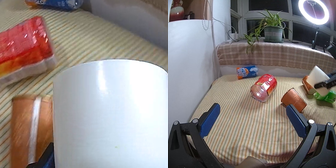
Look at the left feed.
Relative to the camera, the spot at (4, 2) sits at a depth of 43 cm.
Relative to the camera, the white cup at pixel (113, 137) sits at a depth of 8 cm.
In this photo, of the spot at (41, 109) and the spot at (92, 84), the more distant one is the spot at (41, 109).
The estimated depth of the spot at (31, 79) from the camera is 28 cm.
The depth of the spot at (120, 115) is 8 cm.
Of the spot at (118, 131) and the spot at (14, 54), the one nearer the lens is the spot at (118, 131).
